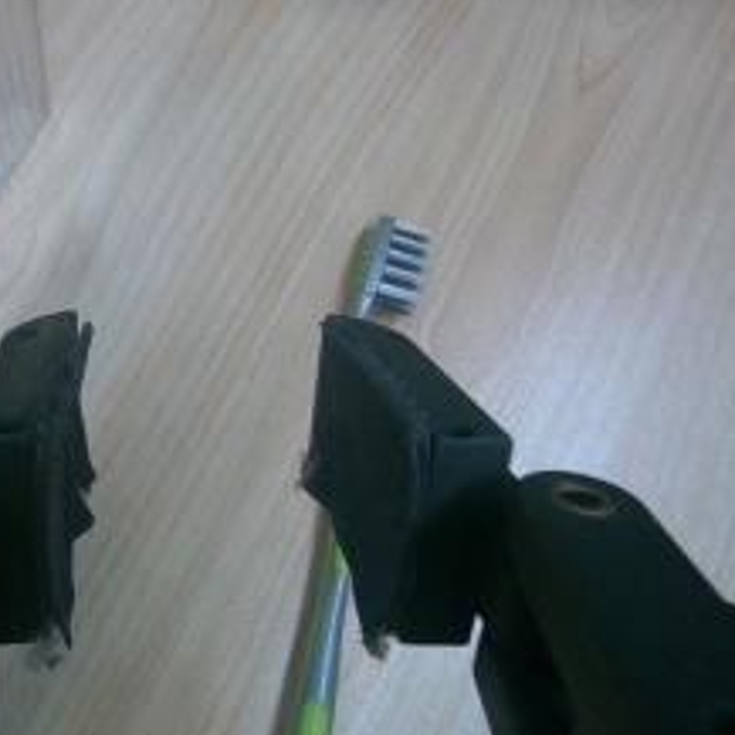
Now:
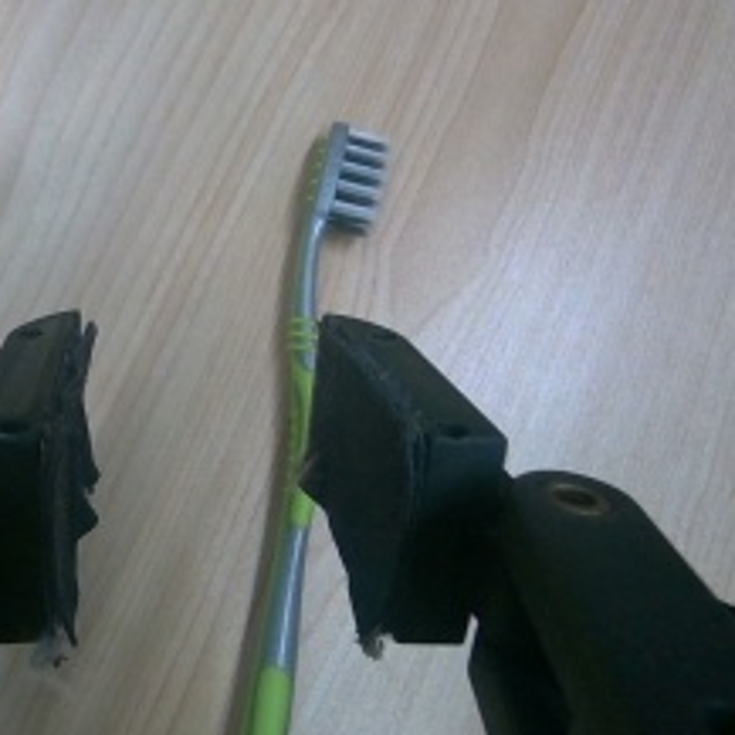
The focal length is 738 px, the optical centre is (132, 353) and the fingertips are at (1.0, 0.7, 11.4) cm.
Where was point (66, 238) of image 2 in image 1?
[138, 302]
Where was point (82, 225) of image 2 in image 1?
[154, 291]
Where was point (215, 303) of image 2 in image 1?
[269, 367]
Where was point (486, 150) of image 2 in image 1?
[517, 247]
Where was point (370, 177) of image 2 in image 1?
[413, 265]
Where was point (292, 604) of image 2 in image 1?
[333, 646]
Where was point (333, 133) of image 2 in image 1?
[381, 224]
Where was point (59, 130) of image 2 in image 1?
[136, 208]
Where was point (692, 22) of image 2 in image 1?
[704, 145]
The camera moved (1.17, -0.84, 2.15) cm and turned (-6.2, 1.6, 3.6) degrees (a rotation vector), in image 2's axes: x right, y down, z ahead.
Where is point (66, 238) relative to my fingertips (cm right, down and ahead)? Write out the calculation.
In image 1: (138, 302)
Lens distortion: small
With the camera's turn undone = (138, 302) rotated by (6.2, -1.6, -3.6) degrees = (112, 221)
Parallax in x = 112 - 66 = 46 px
Pixels from centre = 112 - 132 = -20 px
Depth = (focal length × move right - pixels from centre × move ahead) / parallax = (738 × 1.17 - (-20) × 2.15) / 46 = (863.46 - (-43)) / 46 = 906.46 / 46 = 19.7 cm
Right of the camera = (x - centre x) × depth / focal length = (66 - 132) × 19.7 / 738 = -1.8 cm
Down from the camera = (y - centre y) × depth / focal length = (238 - 353) × 19.7 / 738 = -3.1 cm
From the fingertips = (right, down, depth) - fingertips = (-1.8, -3.1, 19.7) - (1.0, 0.7, 11.4) = (-2.8, -3.8, 8.3) cm
Between the fingers? no
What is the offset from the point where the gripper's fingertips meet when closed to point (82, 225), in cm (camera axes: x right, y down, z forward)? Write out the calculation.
In image 1: (154, 291)
Lens distortion: small
With the camera's turn undone = (154, 291) rotated by (6.2, -1.6, -3.6) degrees = (127, 209)
Parallax in x = 127 - 82 = 45 px
Pixels from centre = 127 - 132 = -5 px
Depth = (focal length × move right - pixels from centre × move ahead) / parallax = (738 × 1.17 - (-5) × 2.15) / 45 = (863.46 - (-10.75)) / 45 = 874.21 / 45 = 19.4 cm
Right of the camera = (x - centre x) × depth / focal length = (82 - 132) × 19.4 / 738 = -1.3 cm
Down from the camera = (y - centre y) × depth / focal length = (225 - 353) × 19.4 / 738 = -3.4 cm
From the fingertips = (right, down, depth) - fingertips = (-1.3, -3.4, 19.4) - (1.0, 0.7, 11.4) = (-2.3, -4.1, 8.0) cm
Between the fingers? no
